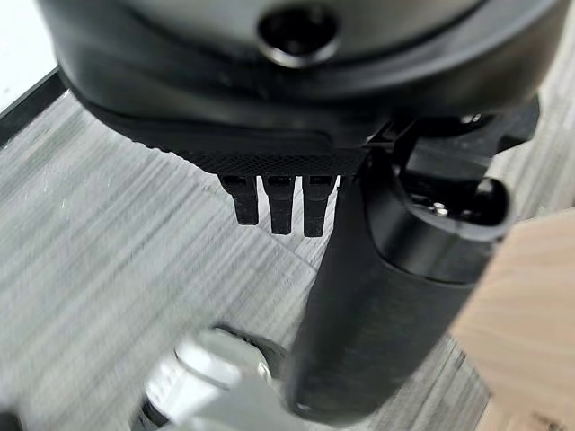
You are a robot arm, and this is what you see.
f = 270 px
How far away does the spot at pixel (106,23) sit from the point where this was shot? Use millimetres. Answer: 41 mm
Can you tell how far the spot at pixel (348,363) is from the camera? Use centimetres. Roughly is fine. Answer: 7 cm
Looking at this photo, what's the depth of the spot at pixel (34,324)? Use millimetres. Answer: 483 mm
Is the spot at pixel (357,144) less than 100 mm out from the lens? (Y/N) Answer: Y
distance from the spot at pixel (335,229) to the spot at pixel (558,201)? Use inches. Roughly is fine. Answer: 39 in
